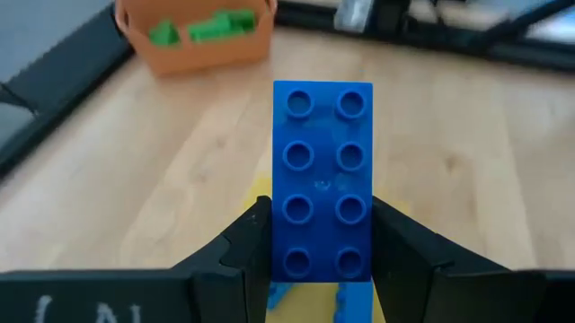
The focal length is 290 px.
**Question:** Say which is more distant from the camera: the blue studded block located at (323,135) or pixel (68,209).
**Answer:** pixel (68,209)

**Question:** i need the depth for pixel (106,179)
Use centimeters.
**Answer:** 31.1 cm

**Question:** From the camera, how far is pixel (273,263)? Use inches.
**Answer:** 3.6 in

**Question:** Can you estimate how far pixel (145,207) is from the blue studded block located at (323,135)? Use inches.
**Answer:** 10.1 in

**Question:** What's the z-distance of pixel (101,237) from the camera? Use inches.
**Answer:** 10.7 in

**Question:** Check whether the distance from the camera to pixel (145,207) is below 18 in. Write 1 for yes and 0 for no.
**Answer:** 1

